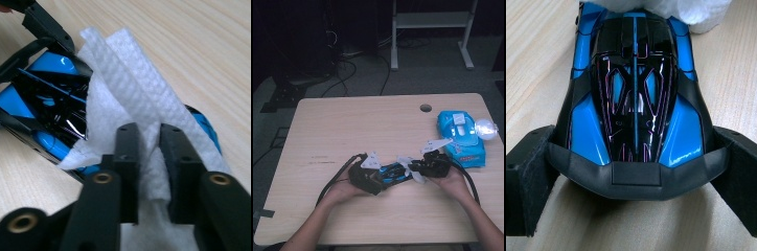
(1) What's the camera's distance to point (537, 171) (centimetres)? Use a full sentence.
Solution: The distance from the camera to point (537, 171) is 7.2 centimeters.
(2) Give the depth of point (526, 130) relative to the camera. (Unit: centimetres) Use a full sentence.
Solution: Seen from the camera, point (526, 130) lies at a depth of 12.2 centimeters.
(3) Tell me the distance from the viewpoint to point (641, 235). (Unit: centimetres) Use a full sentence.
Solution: The camera sees point (641, 235) at a depth of 10.1 centimeters.
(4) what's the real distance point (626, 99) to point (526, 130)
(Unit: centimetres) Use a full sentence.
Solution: Point (626, 99) and point (526, 130) are 7.0 centimeters apart.
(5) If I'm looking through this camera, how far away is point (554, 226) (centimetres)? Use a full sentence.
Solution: Along the camera's viewing axis, point (554, 226) is 10.1 centimeters out.
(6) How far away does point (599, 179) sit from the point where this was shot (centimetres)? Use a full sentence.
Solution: From where the picture was taken, point (599, 179) is about 7.0 centimeters away.
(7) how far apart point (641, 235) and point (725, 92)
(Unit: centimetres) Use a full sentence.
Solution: Point (641, 235) and point (725, 92) sit about 9.4 centimeters from each other.
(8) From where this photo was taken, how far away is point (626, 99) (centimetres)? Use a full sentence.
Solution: The camera is separated from point (626, 99) by 8.2 centimeters.
